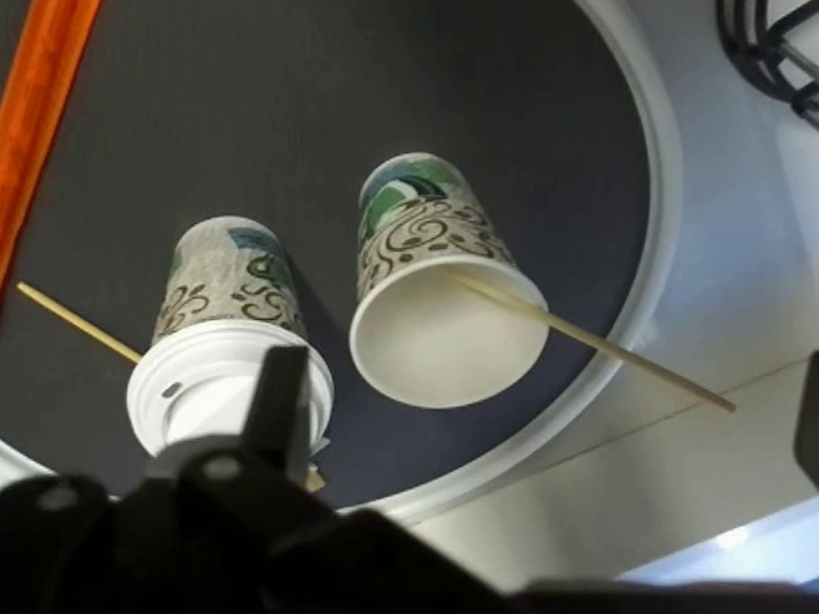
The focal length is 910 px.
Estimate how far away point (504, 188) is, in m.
0.502
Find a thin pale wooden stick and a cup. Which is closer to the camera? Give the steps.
Thin pale wooden stick: pixel (41, 298), depth ≈ 50.2 cm
Cup: pixel (444, 348), depth ≈ 42.8 cm
Comparison: 42.8 < 50.2
Closer: cup
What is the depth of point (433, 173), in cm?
45.8
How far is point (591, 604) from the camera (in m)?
0.094
